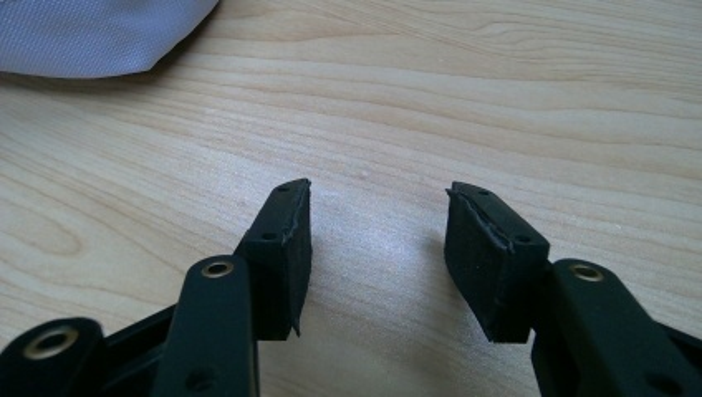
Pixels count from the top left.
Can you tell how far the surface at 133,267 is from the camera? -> The depth is 0.107 m.
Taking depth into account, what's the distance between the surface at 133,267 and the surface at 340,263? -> Looks like 0.062 m.
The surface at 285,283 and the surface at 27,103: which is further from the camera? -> That's the surface at 27,103.
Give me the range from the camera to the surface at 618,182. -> The depth is 0.125 m.
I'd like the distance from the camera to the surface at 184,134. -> Close to 0.133 m.
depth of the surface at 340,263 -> I'd estimate 0.109 m.
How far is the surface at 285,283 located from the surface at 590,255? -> I'd say 0.096 m.
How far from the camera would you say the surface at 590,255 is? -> Somewhere near 0.111 m.
